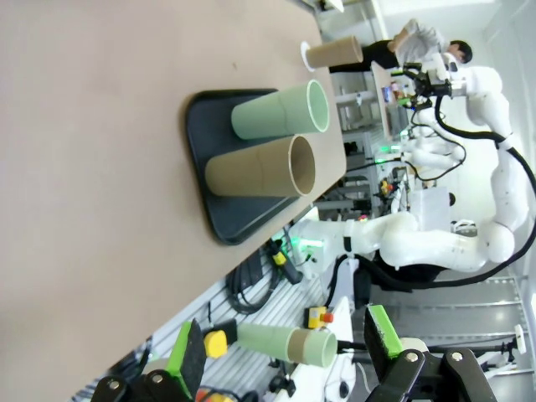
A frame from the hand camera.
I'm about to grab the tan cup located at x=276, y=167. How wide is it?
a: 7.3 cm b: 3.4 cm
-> a
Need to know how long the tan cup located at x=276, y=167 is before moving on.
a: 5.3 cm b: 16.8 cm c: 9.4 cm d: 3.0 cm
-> b
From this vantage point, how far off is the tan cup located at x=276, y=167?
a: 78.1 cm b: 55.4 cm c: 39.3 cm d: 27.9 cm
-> c
